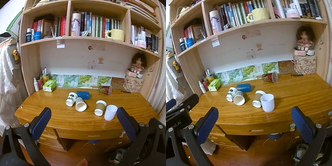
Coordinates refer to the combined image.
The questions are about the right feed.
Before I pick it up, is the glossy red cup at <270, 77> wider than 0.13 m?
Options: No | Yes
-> No
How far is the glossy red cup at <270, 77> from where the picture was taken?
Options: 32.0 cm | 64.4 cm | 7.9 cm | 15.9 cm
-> 64.4 cm
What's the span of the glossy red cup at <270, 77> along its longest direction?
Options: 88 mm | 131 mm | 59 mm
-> 131 mm
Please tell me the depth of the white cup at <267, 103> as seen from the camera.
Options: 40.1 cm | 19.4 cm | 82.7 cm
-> 40.1 cm
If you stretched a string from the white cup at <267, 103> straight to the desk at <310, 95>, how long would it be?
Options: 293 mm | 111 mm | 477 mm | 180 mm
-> 293 mm
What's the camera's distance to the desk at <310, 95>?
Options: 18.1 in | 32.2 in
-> 18.1 in
